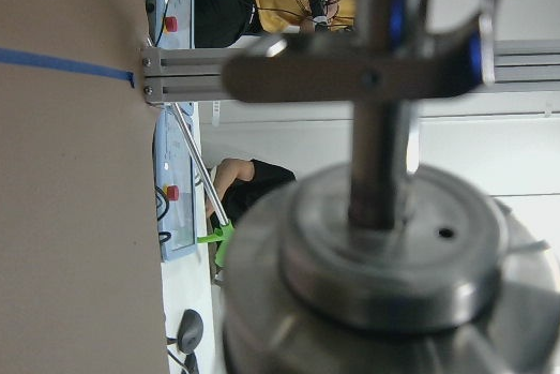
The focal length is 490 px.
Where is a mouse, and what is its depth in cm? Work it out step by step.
Position in the image: (190, 333)
Edge pixels: (185, 352), (195, 311)
Size in the image = √((195 - 185)² + (352 - 311)²) = 42 px
True size ≈ 9.0 cm
Depth = focal length × true size / size in the image = 490 × 9.0 / 42 = 105.0 cm
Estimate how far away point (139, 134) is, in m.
0.58
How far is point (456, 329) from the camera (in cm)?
11.3
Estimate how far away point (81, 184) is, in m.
0.44
